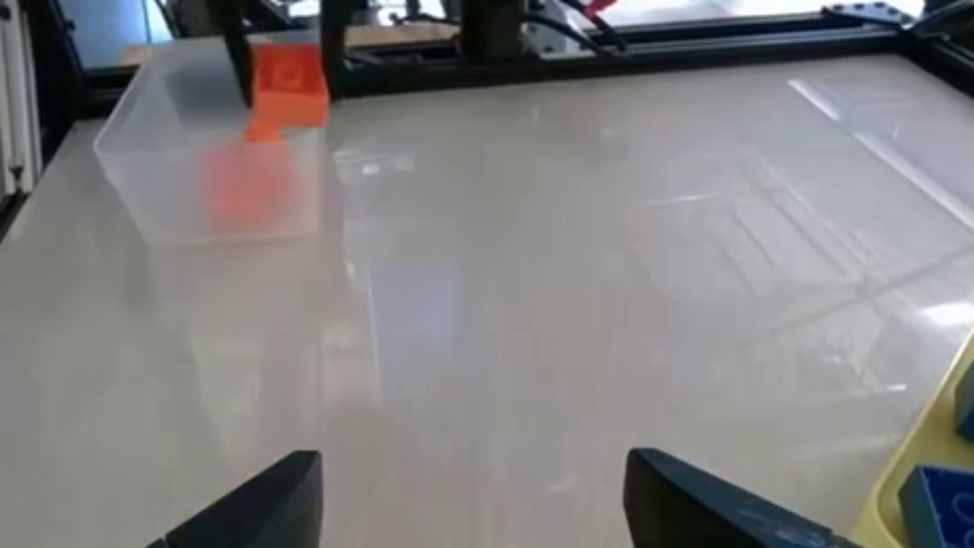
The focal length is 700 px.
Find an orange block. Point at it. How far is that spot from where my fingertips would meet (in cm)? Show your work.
Where the fingertips would meet: at (493, 485), depth ≈ 10.9 cm
Orange block: at (290, 77), depth ≈ 29.4 cm
Ahead = object depth - fingertip depth = 29.4 - 10.9 = 18.5 cm
Right of the fingertips ≈ -6.8 cm
Down from the fingertips ≈ -14.2 cm
Distance = sqrt(ahead^2 + right^2 + down^2) = sqrt(18.5^2 + (-6.8)^2 + (-14.2)^2) = 24.3 cm
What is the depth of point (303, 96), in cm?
29.0
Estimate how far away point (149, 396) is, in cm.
33.9
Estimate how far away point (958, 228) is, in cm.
41.2
